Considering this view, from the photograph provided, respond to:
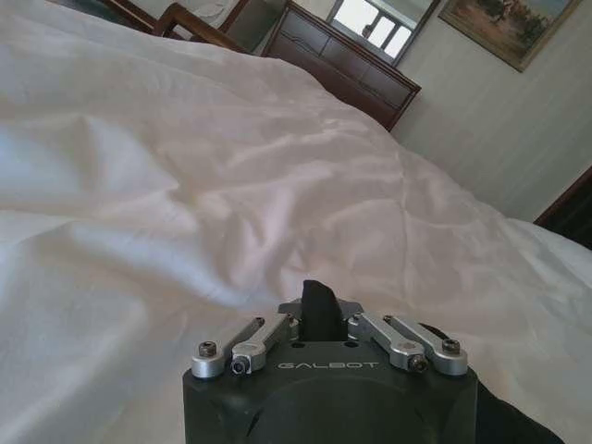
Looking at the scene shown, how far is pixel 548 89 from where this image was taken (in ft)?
9.298

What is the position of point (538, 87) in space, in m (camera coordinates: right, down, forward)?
(1.890, -1.098, 2.842)

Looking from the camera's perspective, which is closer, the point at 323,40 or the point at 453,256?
the point at 453,256

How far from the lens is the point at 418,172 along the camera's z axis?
3.061 ft

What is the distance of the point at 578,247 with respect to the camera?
1.175m

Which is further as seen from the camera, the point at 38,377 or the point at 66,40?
the point at 66,40

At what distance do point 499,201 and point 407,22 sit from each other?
5.558ft

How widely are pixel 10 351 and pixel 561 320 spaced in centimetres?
61.5

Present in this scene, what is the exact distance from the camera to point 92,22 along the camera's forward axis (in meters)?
0.389

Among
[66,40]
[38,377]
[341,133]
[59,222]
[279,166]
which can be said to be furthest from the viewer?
[341,133]

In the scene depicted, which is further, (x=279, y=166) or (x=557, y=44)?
(x=557, y=44)

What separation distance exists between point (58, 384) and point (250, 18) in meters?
2.876

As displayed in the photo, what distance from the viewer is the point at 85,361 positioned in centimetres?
12.7

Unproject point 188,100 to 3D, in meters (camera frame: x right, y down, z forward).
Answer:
(-0.123, -0.142, 0.407)

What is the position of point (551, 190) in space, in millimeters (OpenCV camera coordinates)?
(2157, -315, 3079)

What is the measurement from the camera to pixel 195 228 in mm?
211

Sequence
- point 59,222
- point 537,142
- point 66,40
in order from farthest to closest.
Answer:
point 537,142
point 66,40
point 59,222

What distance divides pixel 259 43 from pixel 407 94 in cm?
123.4

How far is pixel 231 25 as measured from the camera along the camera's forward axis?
8.103 feet

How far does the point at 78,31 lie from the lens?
346mm

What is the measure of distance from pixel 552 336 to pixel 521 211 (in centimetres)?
322.0

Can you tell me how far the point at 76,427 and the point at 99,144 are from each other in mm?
193

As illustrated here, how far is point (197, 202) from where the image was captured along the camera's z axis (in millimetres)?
249
